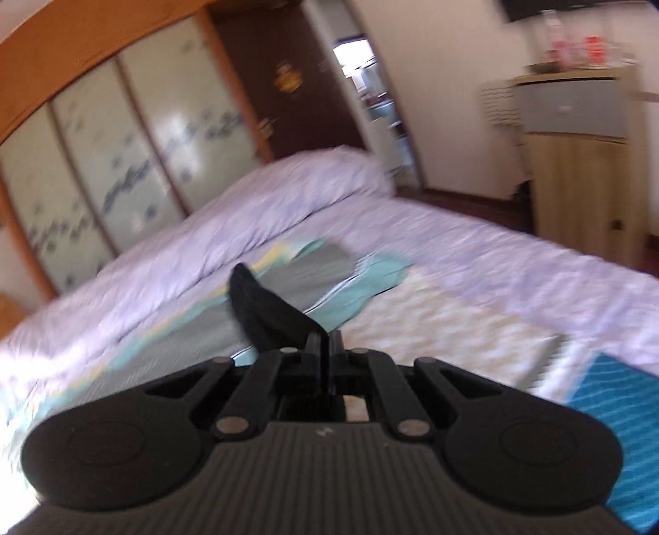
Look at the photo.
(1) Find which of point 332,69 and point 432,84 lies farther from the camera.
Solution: point 332,69
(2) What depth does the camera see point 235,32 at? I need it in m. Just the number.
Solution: 1.76
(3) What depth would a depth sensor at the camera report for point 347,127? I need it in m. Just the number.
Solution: 2.42
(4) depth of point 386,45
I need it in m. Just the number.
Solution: 1.49
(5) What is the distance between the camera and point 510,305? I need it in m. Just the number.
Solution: 0.33
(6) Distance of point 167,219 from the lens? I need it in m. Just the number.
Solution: 1.92
